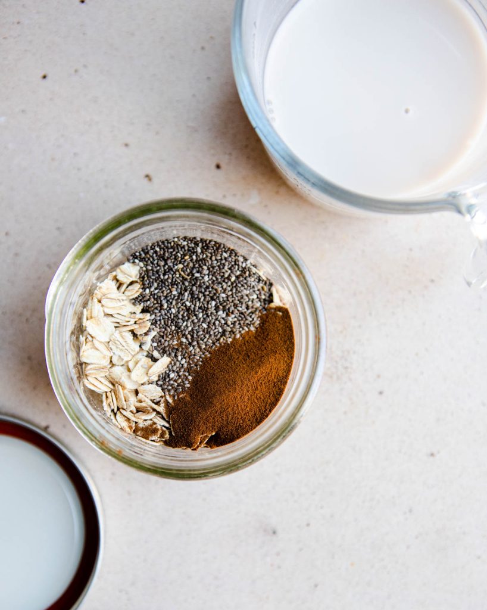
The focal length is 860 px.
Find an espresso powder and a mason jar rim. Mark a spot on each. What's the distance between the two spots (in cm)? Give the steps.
Espresso powder: pixel (235, 386), depth ~ 26.6 cm
Mason jar rim: pixel (147, 214), depth ~ 27.0 cm
Gap across the image ~ 6.0 cm
Depth gap = 27.0 - 26.6 = 0.4 cm
Distance = sqrt(gap across the image**2 + depth gap**2) = sqrt(6.0**2 + 0.4**2) = 6.0 cm
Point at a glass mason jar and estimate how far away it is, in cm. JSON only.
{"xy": [113, 255], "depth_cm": 27.7}
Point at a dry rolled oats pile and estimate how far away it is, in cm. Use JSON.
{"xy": [123, 356], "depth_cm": 27.0}
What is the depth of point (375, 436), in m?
0.30
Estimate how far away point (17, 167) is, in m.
0.29
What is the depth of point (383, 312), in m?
0.30
